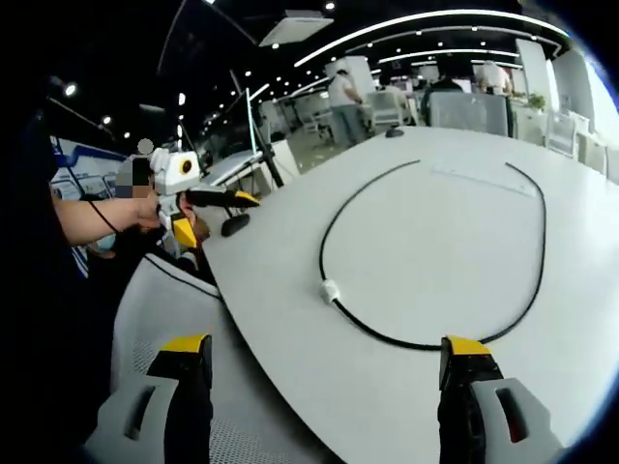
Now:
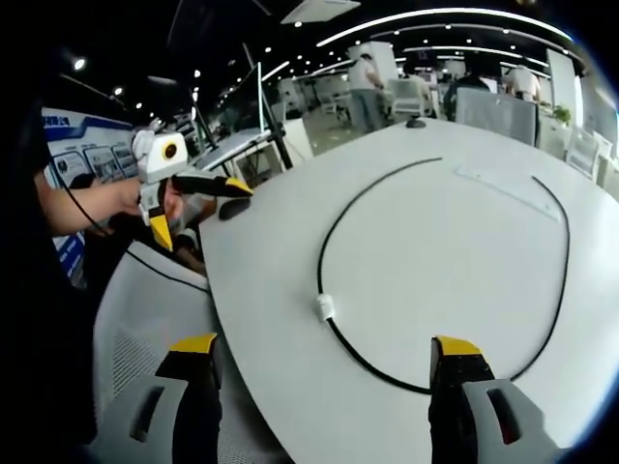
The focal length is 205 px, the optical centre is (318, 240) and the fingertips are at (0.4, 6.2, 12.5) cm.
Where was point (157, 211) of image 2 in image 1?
[179, 215]
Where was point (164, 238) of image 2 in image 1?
[189, 236]
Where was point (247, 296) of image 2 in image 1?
[257, 295]
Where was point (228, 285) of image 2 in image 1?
[239, 287]
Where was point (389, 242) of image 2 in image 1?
[378, 235]
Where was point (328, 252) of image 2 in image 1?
[327, 247]
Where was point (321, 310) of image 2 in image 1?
[326, 293]
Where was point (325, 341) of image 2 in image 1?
[332, 319]
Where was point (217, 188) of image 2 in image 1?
[227, 200]
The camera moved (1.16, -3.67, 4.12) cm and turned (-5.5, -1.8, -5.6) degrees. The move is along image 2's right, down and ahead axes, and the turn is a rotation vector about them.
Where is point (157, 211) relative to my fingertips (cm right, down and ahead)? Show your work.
In image 1: (179, 215)
Lens distortion: too large to triangulate
Depth ≈ 17.6 cm
Right of the camera ≈ -18.2 cm
Down from the camera ≈ -3.3 cm
From the fingertips = (right, down, depth) - fingertips = (-18.2, -3.3, 17.6) - (0.4, 6.2, 12.5) = (-18.6, -9.5, 5.1) cm
Between the fingers? no
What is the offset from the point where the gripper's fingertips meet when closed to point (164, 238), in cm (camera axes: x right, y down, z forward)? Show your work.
In image 1: (189, 236)
Lens distortion: too large to triangulate
Depth ≈ 17.0 cm
Right of the camera ≈ -16.1 cm
Down from the camera ≈ -0.2 cm
From the fingertips = (right, down, depth) - fingertips = (-16.1, -0.2, 17.0) - (0.4, 6.2, 12.5) = (-16.5, -6.4, 4.5) cm
Between the fingers? no
